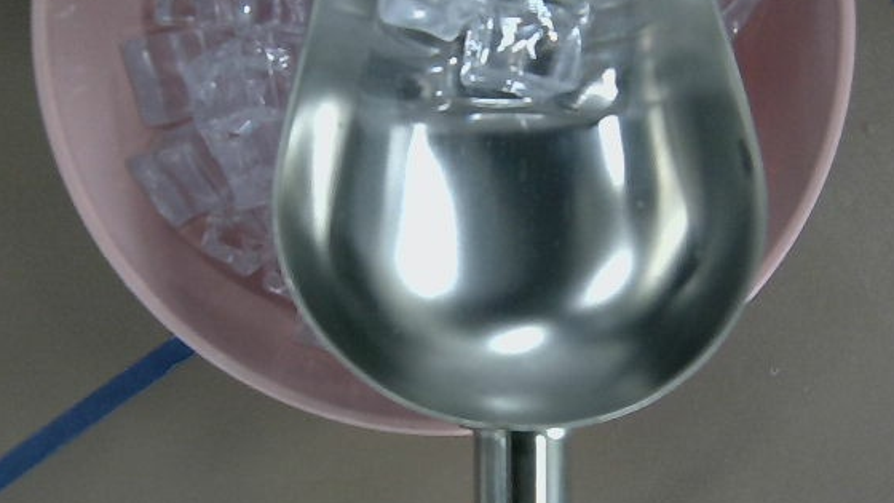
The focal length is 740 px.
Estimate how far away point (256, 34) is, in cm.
21.2
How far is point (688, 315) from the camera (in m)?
0.136
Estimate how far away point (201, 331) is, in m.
0.182
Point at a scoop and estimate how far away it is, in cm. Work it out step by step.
Location: (526, 269)
Edges: (305, 317), (728, 328)
Apparent size = √((728 - 305)² + (328 - 317)²) = 423 px
Physical size ≈ 7.8 cm
Depth = focal length · physical size / apparent size = 740 · 7.8 / 423 = 13.6 cm
